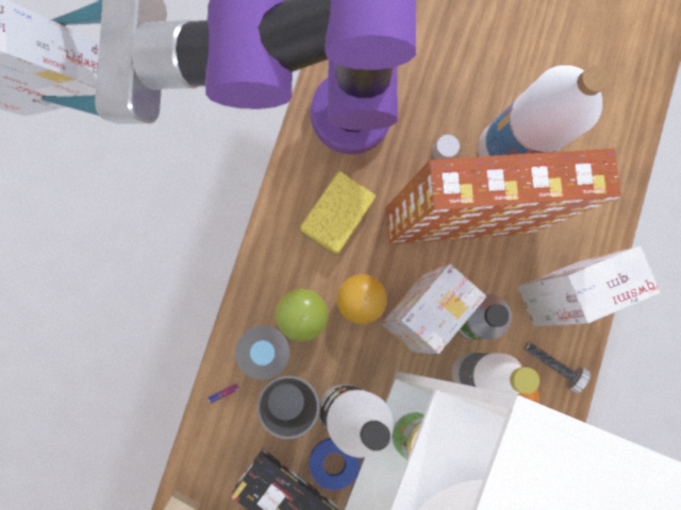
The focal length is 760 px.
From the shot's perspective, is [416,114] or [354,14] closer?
[354,14]

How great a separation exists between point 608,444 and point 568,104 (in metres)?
0.440

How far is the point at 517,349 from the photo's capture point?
1118mm

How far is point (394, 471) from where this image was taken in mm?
1068

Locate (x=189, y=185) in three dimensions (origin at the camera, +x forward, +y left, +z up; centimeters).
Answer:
(198.2, 39.2, 18.1)

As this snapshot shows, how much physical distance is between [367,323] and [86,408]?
1.074 meters

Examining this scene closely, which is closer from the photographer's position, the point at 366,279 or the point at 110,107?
the point at 110,107

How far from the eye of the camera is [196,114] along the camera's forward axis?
2005 millimetres

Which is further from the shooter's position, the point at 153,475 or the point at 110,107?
the point at 153,475

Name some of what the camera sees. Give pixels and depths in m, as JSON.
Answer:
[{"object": "bottle", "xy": [487, 320], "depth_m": 0.992}, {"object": "box", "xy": [433, 310], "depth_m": 0.943}]

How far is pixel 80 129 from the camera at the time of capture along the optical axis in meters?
1.969

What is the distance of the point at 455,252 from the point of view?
1.125 metres

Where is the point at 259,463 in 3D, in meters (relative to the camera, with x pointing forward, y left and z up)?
(0.987, 0.105, -0.271)

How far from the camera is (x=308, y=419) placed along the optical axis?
1.013 m

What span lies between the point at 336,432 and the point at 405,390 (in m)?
0.225

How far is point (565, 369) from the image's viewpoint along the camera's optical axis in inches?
43.14

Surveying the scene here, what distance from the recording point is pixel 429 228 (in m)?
0.978

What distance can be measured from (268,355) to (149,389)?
107.3 centimetres
